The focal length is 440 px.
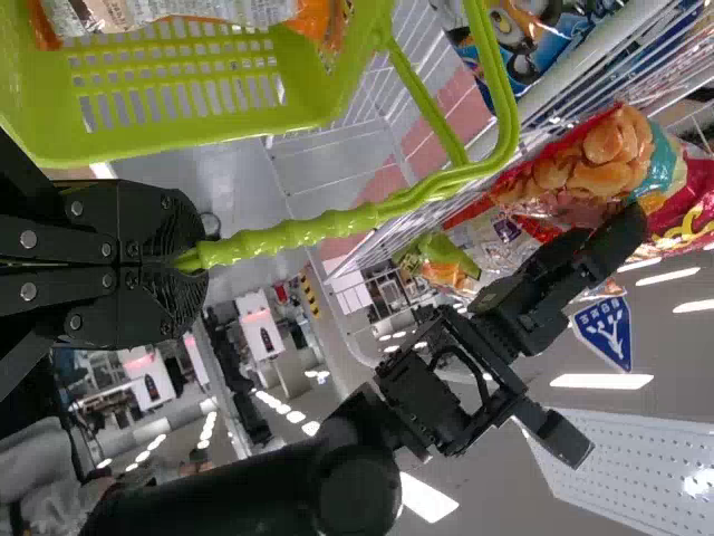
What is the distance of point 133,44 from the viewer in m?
0.306

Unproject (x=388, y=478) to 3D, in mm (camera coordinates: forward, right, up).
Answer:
(305, 23, -150)

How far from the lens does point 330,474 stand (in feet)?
0.984

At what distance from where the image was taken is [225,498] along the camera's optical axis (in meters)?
0.313

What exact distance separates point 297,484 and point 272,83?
307 mm

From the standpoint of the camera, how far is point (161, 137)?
0.308 m

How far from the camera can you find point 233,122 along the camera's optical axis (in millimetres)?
332

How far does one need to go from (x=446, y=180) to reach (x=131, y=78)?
25.1 cm

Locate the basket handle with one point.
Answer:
[324,227]

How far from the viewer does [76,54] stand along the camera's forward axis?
0.289m

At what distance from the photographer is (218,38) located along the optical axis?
1.078ft

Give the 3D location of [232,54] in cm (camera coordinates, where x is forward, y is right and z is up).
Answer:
(33.7, -9.6, 16.2)

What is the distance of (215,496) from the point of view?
0.315 meters
